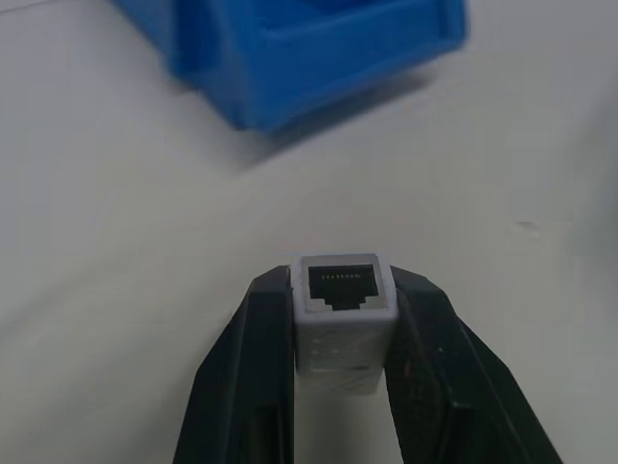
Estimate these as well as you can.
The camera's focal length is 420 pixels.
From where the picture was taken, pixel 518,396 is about 0.061m away.
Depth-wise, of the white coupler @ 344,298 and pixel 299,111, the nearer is the white coupler @ 344,298.
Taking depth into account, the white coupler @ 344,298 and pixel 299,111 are 0.104m apart.
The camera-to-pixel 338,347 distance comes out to 0.081m.
